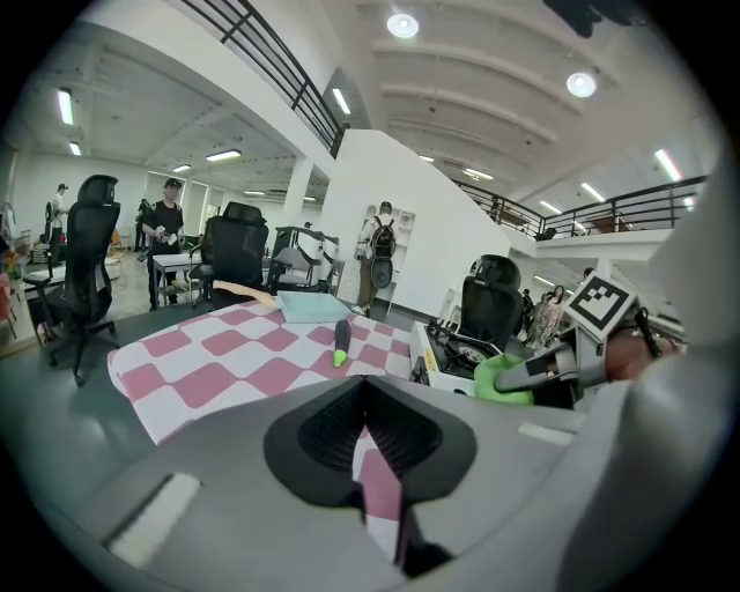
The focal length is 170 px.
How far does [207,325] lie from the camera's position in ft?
0.973

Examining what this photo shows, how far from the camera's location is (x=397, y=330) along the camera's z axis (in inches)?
23.05

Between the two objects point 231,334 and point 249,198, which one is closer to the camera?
point 231,334

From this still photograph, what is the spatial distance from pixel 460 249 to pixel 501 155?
15.910ft

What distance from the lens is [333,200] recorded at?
130.13 inches

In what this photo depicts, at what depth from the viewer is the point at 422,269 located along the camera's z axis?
3137 mm

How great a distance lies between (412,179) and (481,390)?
3.630 metres

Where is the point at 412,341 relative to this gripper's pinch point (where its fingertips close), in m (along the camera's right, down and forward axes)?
(0.120, 0.079, 0.337)

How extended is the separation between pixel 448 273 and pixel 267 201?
223.21 inches

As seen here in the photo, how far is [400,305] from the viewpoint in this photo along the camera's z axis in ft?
10.947

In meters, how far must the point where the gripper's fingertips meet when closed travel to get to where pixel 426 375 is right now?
0.171

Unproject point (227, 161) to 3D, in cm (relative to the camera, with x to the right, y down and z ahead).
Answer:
(-343.5, -329.6, 304.0)

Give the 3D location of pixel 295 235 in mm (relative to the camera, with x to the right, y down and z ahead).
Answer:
(-958, -797, 2268)

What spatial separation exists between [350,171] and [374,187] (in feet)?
2.117

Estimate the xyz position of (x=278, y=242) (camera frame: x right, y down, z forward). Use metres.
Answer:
(-1.236, -0.721, 2.300)

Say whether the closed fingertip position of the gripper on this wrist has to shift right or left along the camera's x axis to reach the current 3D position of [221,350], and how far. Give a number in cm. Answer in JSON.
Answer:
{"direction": "left", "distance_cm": 26.4}

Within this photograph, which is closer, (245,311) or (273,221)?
(245,311)

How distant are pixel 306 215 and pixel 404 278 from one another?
11.412ft

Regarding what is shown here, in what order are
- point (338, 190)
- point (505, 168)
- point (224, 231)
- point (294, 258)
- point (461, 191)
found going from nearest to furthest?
point (224, 231), point (294, 258), point (461, 191), point (338, 190), point (505, 168)

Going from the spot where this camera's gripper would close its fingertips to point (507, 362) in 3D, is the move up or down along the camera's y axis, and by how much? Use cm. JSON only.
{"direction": "down", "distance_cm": 4.2}

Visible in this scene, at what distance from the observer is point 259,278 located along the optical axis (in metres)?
1.456

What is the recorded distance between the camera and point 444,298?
3149 mm

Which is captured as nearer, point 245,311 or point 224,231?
point 245,311

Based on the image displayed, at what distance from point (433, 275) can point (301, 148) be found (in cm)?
319.1

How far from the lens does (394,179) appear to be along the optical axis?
9.770 feet

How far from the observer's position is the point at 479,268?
0.880 m

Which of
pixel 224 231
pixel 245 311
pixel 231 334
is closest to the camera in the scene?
pixel 231 334
